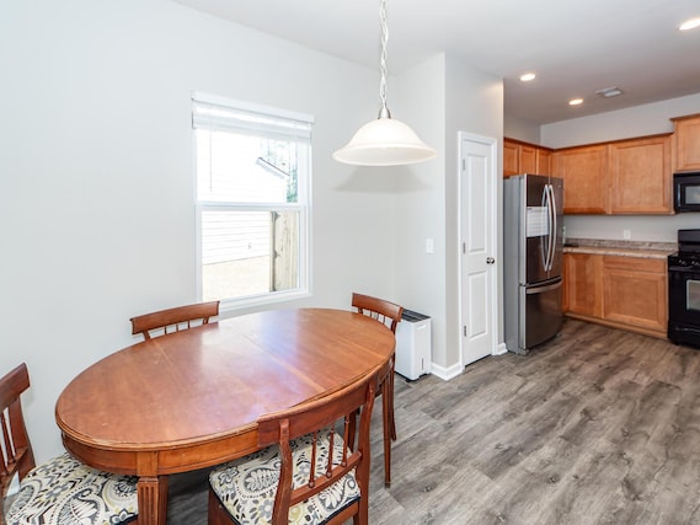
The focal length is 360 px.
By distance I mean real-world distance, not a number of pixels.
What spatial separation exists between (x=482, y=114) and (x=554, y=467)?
2.90 meters

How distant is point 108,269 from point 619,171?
17.7 feet

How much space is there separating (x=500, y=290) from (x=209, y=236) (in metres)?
2.80

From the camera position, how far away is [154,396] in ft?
4.33

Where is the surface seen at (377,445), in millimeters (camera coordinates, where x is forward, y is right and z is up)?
(2265, 177, -1164)

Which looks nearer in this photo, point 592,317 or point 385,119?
point 385,119

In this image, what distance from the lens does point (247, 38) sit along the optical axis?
2636 millimetres

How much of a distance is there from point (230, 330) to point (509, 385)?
7.62ft

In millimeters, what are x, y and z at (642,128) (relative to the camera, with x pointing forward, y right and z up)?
(4362, 3732, 1706)

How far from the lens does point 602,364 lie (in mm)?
3319

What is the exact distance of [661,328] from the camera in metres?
3.89

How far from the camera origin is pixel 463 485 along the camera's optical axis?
1901mm

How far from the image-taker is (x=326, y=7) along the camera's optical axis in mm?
2355

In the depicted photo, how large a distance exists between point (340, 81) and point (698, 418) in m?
3.74

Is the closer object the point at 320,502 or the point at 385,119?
the point at 320,502

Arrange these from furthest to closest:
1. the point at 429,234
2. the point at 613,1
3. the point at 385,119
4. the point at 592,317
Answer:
1. the point at 592,317
2. the point at 429,234
3. the point at 613,1
4. the point at 385,119

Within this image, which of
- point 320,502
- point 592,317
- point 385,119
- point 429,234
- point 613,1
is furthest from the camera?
point 592,317

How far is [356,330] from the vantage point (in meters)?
2.02

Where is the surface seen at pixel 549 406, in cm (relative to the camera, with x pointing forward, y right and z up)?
(263, 151, -109)

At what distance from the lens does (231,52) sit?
2.57m

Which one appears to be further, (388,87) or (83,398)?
(388,87)

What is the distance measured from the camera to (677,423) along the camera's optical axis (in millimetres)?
2341

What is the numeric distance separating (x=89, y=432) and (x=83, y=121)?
1.80 metres
